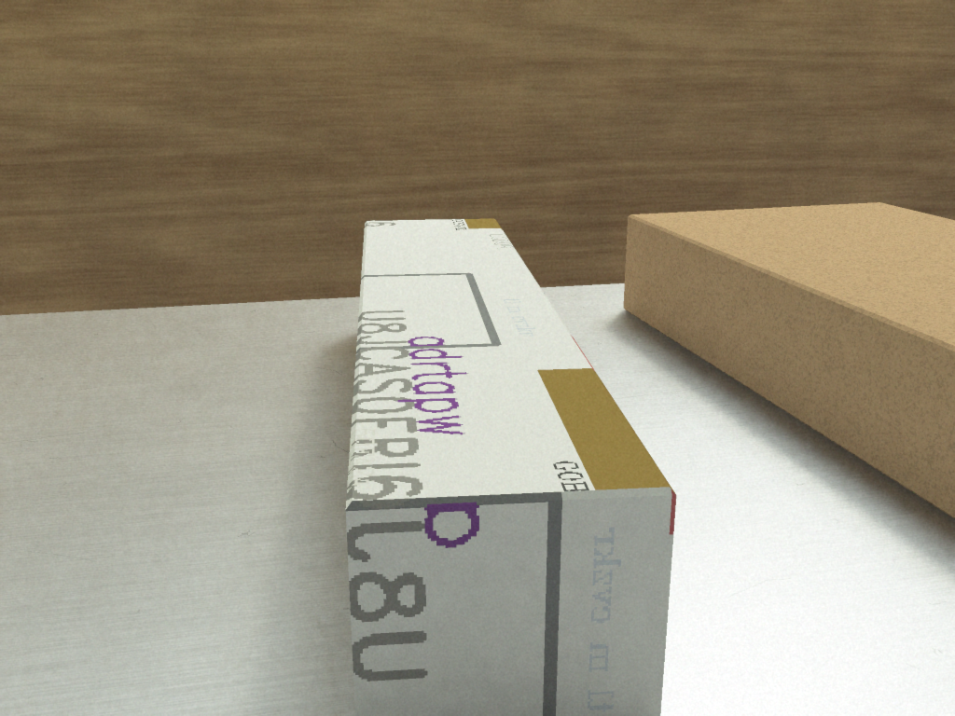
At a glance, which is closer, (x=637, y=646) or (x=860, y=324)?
(x=637, y=646)

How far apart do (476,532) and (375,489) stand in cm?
1.4

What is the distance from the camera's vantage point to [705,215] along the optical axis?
32.8 centimetres

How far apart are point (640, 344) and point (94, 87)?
0.391 m

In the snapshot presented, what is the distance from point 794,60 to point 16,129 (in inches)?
18.75

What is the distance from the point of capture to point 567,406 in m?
0.152

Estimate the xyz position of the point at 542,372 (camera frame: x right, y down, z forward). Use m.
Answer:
(0.011, 0.003, 0.168)

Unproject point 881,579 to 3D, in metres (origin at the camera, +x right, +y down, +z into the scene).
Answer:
(0.072, 0.039, 0.171)

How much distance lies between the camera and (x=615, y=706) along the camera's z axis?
134 mm

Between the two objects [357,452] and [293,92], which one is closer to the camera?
[357,452]

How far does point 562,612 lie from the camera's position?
128 millimetres

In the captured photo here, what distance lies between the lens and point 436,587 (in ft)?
0.411

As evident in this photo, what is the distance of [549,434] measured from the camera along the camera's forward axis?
0.141m

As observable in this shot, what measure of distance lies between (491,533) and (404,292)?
10.6cm

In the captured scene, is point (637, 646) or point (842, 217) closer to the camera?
point (637, 646)

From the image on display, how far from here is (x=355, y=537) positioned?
4.80 inches

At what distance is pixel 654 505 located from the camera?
125 mm
